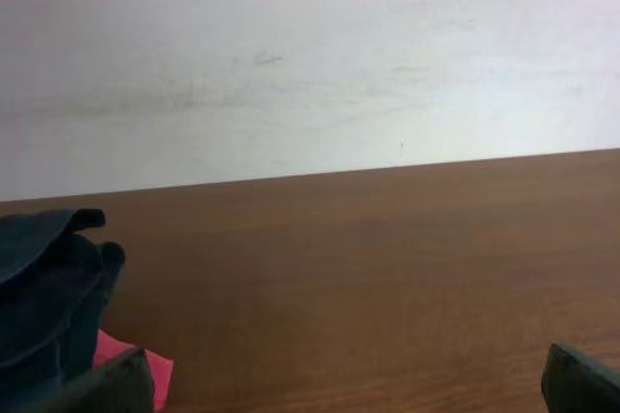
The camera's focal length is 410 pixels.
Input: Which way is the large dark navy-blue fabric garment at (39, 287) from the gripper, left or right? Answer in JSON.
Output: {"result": "left"}
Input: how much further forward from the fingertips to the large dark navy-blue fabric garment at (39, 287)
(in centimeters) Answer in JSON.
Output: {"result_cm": 11.7}
